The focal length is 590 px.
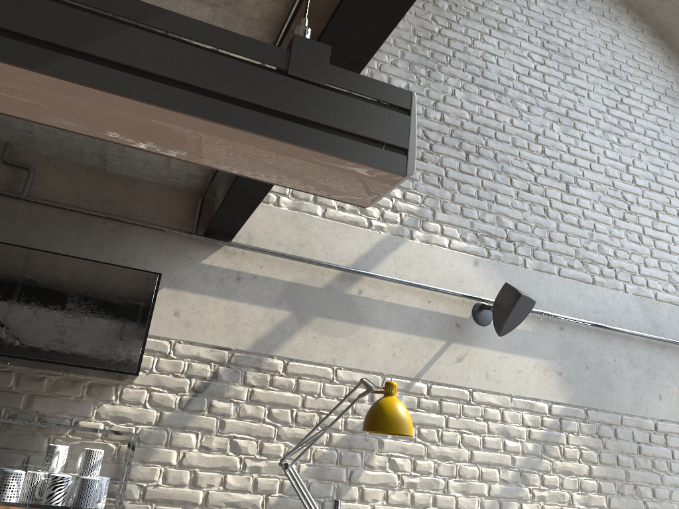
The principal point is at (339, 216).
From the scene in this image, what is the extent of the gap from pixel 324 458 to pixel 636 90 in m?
3.72

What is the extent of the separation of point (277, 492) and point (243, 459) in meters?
0.22

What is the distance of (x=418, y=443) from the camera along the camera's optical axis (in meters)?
3.06

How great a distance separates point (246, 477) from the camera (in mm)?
2693

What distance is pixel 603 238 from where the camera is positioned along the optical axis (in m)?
4.00

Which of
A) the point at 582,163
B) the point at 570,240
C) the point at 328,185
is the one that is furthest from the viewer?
the point at 582,163

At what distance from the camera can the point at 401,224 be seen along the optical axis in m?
3.44

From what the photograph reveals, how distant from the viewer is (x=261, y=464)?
273cm

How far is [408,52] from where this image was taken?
3.88 metres

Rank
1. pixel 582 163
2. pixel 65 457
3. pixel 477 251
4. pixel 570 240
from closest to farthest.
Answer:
pixel 65 457, pixel 477 251, pixel 570 240, pixel 582 163

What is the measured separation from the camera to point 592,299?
380cm

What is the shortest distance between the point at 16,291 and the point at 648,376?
3644 mm

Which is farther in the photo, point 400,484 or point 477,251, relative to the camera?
point 477,251

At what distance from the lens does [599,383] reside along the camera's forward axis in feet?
11.8

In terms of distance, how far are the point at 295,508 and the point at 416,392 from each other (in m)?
0.85

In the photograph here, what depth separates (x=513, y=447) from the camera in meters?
3.25

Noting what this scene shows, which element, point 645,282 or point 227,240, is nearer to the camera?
point 227,240

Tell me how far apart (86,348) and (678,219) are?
4.10m

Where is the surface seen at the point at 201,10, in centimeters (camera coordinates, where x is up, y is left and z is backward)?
(61, 41, -173)

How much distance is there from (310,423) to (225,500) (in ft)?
1.68

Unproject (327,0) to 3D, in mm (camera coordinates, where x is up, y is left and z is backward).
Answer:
(603, 32, -1636)

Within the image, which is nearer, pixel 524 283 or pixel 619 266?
pixel 524 283

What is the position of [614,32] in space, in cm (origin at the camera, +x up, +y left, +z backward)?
(149, -224, -477)
